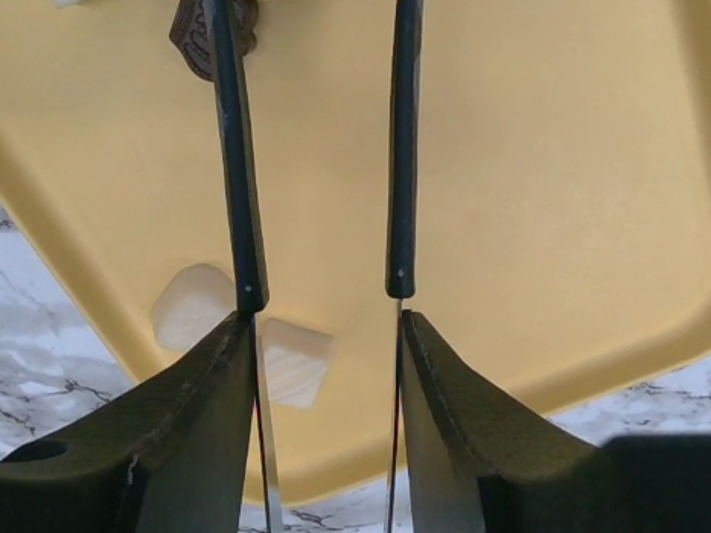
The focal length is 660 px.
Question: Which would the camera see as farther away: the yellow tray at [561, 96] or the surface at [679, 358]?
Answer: The surface at [679, 358]

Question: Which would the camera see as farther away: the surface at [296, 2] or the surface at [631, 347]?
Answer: The surface at [631, 347]

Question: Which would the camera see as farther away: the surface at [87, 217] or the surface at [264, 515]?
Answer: The surface at [264, 515]

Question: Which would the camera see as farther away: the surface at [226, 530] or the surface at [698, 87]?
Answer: The surface at [698, 87]

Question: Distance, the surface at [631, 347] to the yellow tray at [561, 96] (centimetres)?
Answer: Roughly 10.5 cm

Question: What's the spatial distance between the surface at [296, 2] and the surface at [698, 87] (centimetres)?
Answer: Roughly 13.0 cm

